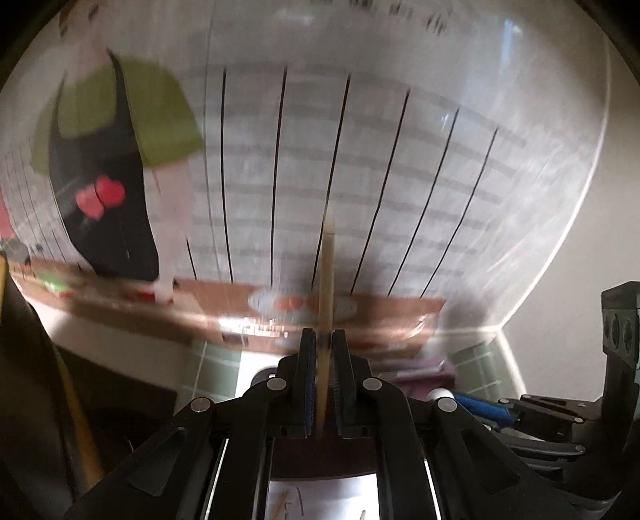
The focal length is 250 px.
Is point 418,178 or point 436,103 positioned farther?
point 418,178

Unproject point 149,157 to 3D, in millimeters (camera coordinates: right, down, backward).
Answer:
(-135, -89, -144)

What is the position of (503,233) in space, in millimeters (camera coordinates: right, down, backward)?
(186, -37, -198)

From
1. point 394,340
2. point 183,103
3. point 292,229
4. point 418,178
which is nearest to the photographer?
point 183,103

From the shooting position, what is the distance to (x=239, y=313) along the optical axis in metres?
0.264

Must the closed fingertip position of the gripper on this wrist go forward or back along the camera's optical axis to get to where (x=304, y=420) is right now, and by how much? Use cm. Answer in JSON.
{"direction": "back", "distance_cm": 7.1}

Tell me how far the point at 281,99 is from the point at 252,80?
24mm

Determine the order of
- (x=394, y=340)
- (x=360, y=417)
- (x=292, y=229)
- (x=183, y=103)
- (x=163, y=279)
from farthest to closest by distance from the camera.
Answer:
(x=394, y=340) → (x=163, y=279) → (x=292, y=229) → (x=183, y=103) → (x=360, y=417)

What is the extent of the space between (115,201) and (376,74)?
0.240m

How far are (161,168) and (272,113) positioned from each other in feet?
0.323

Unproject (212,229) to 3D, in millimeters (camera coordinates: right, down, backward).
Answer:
(-92, -34, -193)

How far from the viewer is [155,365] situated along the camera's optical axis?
0.251 metres

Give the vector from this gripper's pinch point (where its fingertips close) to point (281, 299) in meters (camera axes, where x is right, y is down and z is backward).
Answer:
(-0.041, -0.004, -0.120)

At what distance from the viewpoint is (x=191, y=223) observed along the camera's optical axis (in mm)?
188

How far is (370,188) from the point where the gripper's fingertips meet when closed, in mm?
111

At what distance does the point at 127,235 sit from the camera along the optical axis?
19.0 centimetres

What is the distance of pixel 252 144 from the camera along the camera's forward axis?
0.148 metres

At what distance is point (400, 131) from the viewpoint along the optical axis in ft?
0.471

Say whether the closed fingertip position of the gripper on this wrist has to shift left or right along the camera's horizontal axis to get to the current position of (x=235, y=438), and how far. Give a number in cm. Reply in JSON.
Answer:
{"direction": "left", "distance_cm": 2.1}

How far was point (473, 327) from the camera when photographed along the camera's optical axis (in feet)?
0.993

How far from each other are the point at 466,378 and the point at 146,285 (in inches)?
17.45

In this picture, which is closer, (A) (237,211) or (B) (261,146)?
(B) (261,146)

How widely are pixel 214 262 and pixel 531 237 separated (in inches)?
13.32

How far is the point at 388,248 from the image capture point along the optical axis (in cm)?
21.1

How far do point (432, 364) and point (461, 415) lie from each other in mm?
177

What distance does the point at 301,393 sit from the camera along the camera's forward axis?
67 mm

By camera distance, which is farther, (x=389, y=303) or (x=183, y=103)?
(x=389, y=303)
